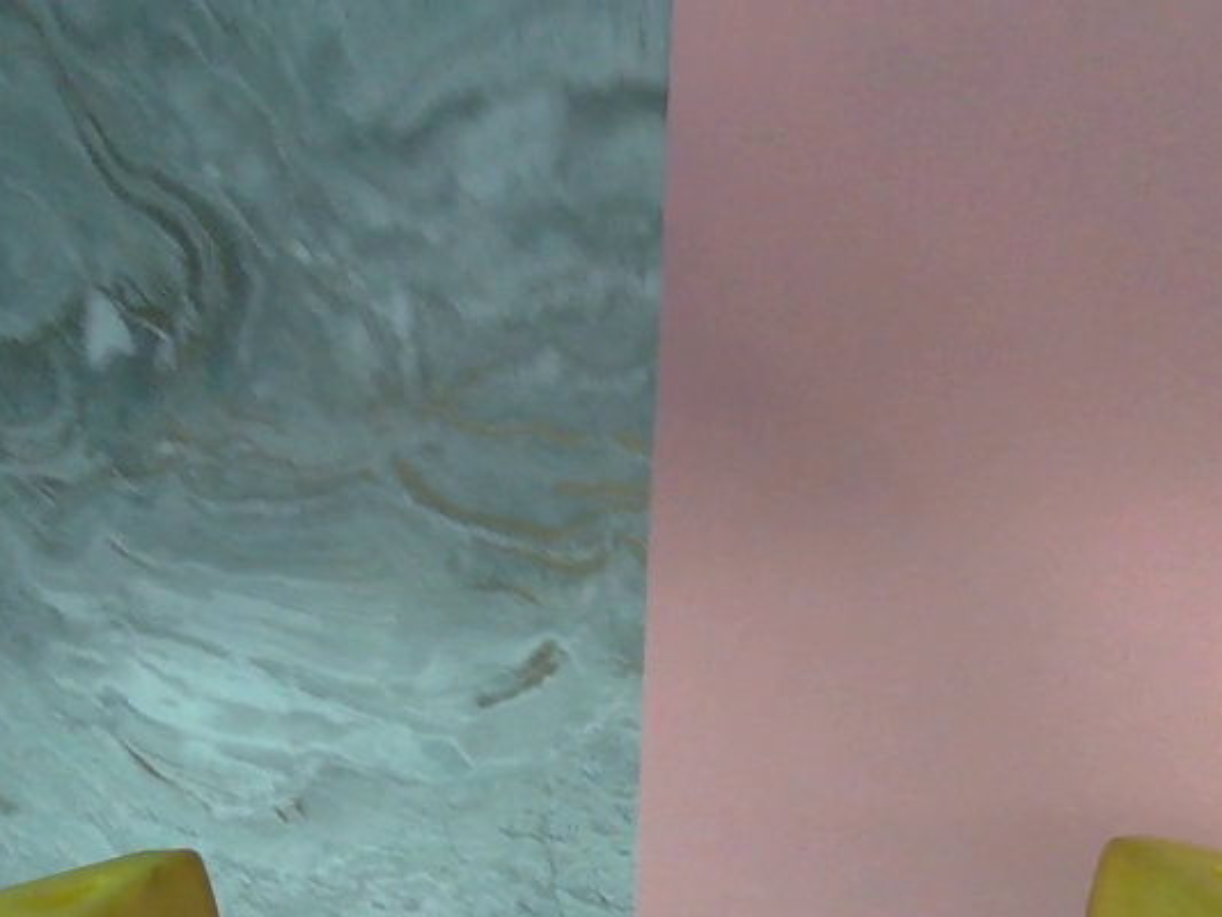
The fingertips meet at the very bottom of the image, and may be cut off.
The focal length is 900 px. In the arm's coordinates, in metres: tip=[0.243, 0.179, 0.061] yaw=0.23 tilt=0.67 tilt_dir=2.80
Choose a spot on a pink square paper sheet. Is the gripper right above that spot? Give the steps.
Pink square paper sheet: at (1009, 528)
Where the gripper would land: (832, 758)
Offset right in the image ≈ 0.025 m
Offset up in the image ≈ 0.035 m
Image right, in the arm's axes = (cos(yaw), sin(yaw)) = (cos(0.23), sin(0.23)) = (0.974, 0.228)
Image up, in the arm's axes = (-sin(yaw), cos(yaw)) = (-0.228, 0.974)
Move = offset right × image right + offset up × image up = 0.025 × (0.974, 0.228) + 0.035 × (-0.228, 0.974) = (0.016, 0.040) m
New position = tip + move = (0.243, 0.179) + (0.016, 0.040) = (0.259, 0.219) m
Distance to move = √(0.016² + 0.040²) = 0.043 m
Lined up (within 0.02 m)? 0.043 ≥ 0.02, so no
